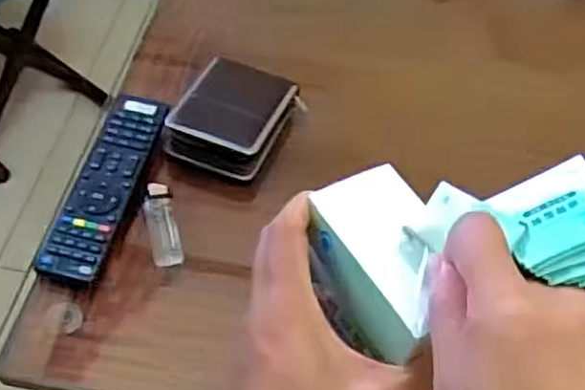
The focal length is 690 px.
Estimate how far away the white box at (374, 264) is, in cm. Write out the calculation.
Edge pixels: (386, 162), (391, 364)
True size parallel to the image plane ≈ 10.0 cm
Size in pixels = √((391 - 386)² + (364 - 162)²) = 202 px
Depth = focal length · true size / size in pixels = 690 · 10.0 / 202 = 34.2 cm
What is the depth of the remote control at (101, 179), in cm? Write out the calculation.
Edge pixels: (149, 99), (59, 280)
True size parallel to the image plane ≈ 15.3 cm
Size in pixels = √((149 - 59)² + (280 - 99)²) = 202 px
Depth = focal length · true size / size in pixels = 690 · 15.3 / 202 = 52.3 cm
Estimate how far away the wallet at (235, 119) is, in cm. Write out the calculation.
Edge pixels: (267, 72), (195, 167)
True size parallel to the image plane ≈ 9.8 cm
Size in pixels = √((267 - 195)² + (167 - 72)²) = 119 px
Depth = focal length · true size / size in pixels = 690 · 9.8 / 119 = 56.8 cm
